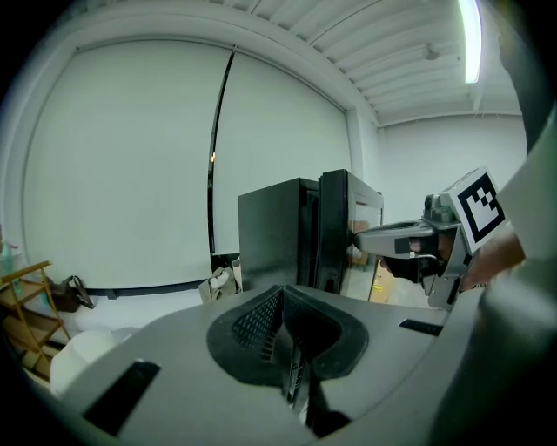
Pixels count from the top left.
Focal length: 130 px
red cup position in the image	No red cup in this image
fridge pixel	(279, 231)
